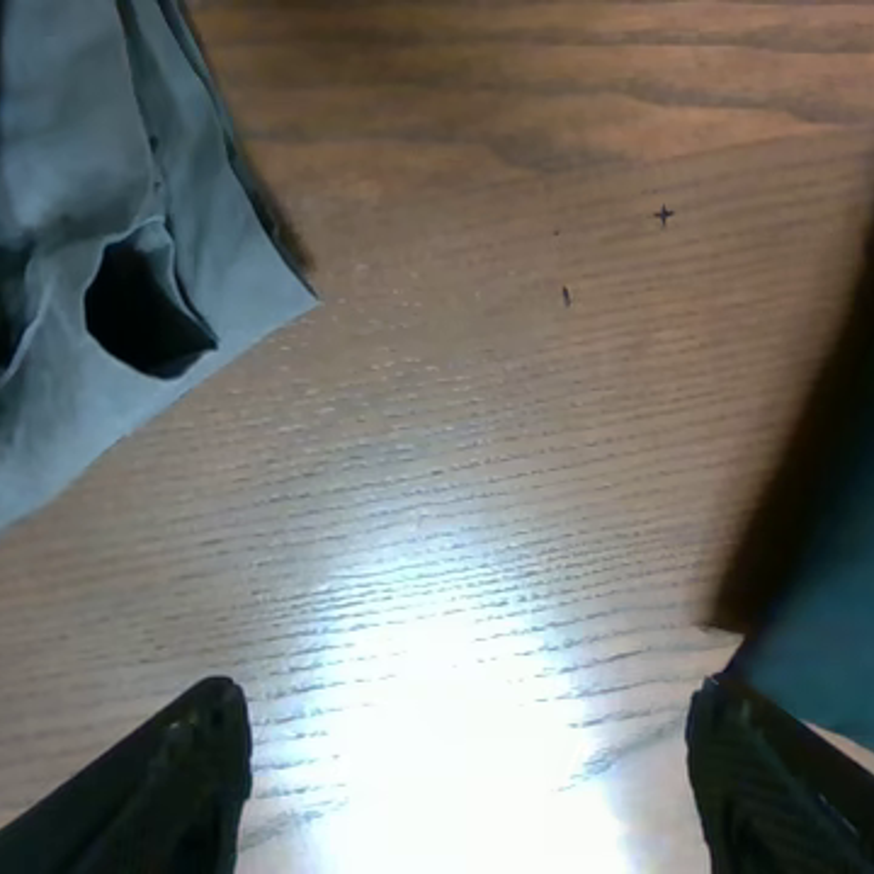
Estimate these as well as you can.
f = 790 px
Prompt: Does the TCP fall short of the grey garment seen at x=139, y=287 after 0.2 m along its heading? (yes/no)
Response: No

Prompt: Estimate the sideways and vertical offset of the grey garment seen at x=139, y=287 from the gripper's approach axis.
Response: It's 8.1 cm left and 2.0 cm up in the gripper's frame.

